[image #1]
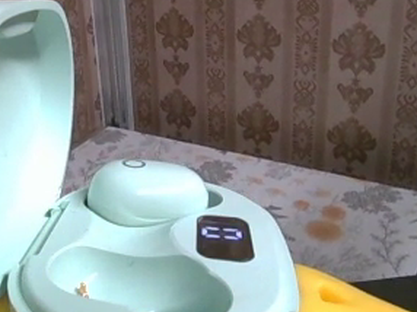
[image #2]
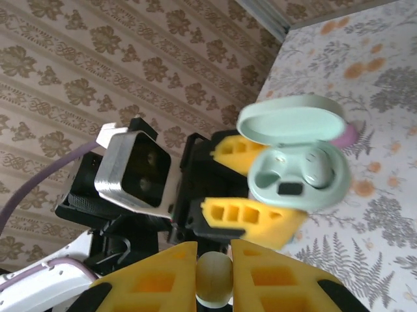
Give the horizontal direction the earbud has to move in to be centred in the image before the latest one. right
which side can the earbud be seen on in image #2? right
